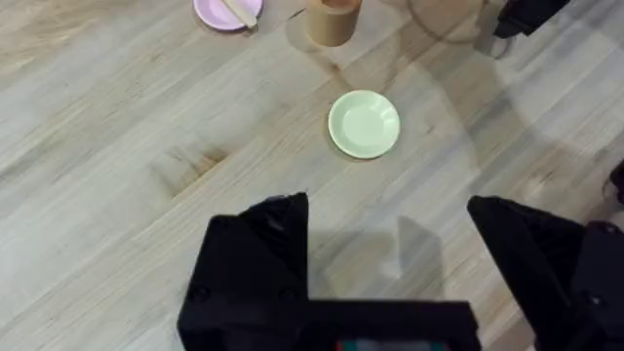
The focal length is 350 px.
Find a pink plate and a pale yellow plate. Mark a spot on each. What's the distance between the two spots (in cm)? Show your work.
Pink plate: pixel (215, 19), depth ≈ 41.7 cm
Pale yellow plate: pixel (365, 123), depth ≈ 39.9 cm
Gap in the image plane ≈ 21.3 cm
Depth gap = 41.7 - 39.9 = 1.8 cm
Straight-line distance = √(gap in the image plane² + depth gap²) = √(21.3² + 1.8²) = 21.4 cm
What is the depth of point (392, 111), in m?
0.397
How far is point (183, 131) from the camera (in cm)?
39.1
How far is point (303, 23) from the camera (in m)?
0.428
